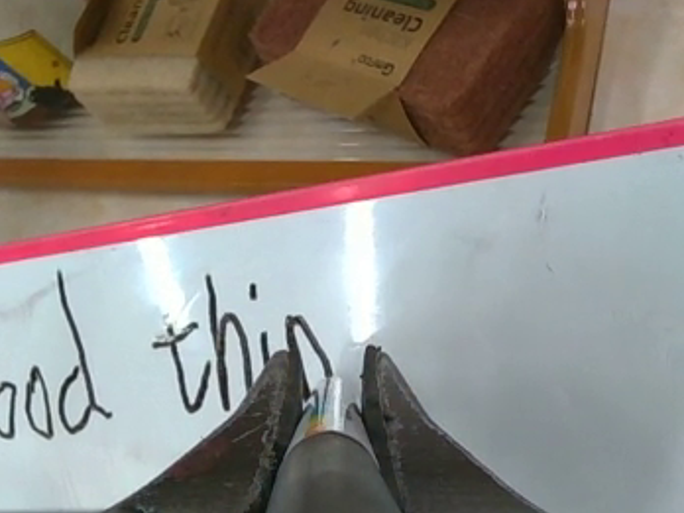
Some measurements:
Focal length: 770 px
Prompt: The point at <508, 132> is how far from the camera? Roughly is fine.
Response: about 412 mm

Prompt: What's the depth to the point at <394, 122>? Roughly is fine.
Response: about 398 mm

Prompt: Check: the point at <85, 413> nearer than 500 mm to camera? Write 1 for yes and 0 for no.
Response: 1

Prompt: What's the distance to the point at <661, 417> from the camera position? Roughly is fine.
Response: about 176 mm

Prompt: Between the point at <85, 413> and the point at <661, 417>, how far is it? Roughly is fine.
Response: about 168 mm

